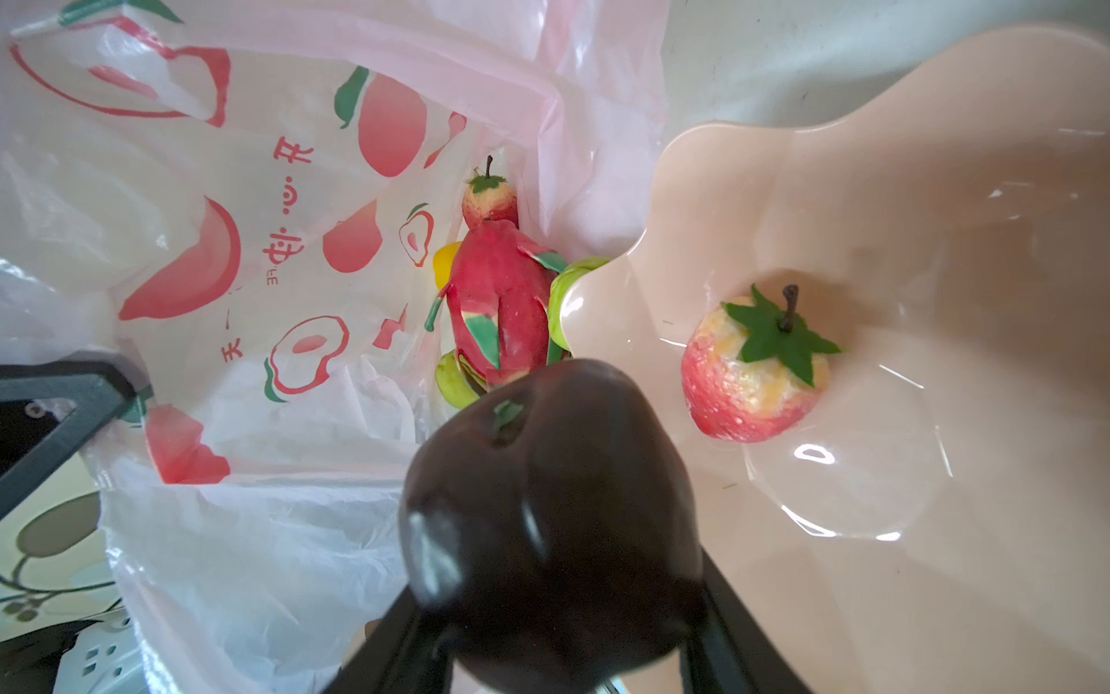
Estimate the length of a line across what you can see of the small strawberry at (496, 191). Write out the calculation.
Actual span ≈ 4.8 cm
Opposite edges: (464, 193), (515, 190)
Span in pixels = √((515 - 464)² + (193 - 190)²) = 51 px
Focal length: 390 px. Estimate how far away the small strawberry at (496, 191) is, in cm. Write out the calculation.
Depth = focal length × actual span / span in pixels = 390 × 4.8 / 51 = 36.7 cm
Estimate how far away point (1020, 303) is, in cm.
12.6
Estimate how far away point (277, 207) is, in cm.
22.5
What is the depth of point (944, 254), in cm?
13.7
